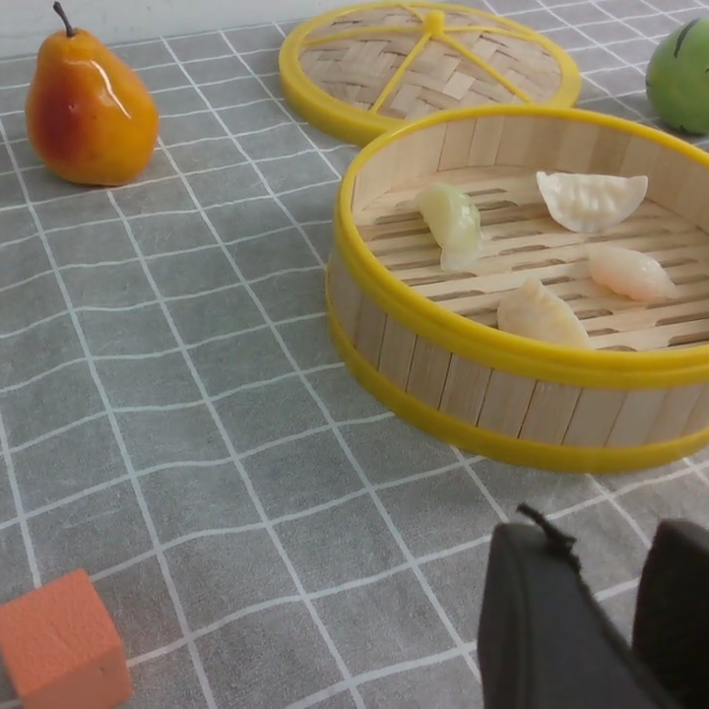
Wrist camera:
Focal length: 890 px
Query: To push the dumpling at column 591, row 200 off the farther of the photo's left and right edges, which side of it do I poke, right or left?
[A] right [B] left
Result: [A] right
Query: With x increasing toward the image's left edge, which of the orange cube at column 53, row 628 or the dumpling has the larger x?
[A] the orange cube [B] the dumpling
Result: [A] the orange cube
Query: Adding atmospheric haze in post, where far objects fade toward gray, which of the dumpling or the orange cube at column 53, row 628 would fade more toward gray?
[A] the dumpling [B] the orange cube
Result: [A] the dumpling
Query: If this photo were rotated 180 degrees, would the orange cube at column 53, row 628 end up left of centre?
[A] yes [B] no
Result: [B] no
